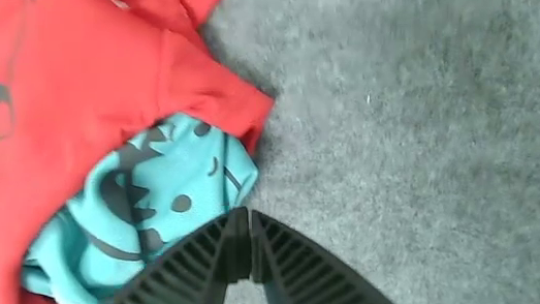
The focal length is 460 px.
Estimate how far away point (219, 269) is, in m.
0.110
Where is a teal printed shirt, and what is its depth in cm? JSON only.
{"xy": [160, 191], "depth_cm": 23.8}
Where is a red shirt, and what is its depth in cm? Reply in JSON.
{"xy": [52, 98], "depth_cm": 23.2}
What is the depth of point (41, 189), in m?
0.221
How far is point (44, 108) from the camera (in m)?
0.232
